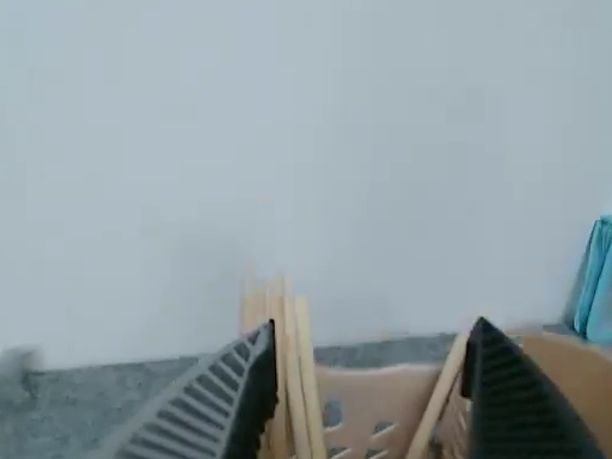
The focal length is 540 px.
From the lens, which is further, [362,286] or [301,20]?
[362,286]

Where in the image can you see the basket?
(362, 436)

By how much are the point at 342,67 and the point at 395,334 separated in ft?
0.830

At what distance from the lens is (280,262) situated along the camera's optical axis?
0.419 meters

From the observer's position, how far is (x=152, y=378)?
42.0 cm

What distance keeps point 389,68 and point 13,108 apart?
0.226 m

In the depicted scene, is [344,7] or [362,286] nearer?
[344,7]

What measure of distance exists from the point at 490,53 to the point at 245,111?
6.64 inches

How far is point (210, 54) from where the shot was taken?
328mm

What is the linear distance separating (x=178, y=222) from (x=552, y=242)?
1.056 feet

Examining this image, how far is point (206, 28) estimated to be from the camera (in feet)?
1.050

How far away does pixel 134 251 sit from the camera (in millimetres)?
384

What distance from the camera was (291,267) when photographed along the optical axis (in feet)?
1.391

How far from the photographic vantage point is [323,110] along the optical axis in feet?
1.178

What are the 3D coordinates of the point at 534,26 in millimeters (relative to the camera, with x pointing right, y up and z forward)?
(153, 135, 360)

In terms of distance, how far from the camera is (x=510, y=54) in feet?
1.202

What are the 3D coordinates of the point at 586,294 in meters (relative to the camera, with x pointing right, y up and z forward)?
(0.261, -0.061, 0.492)
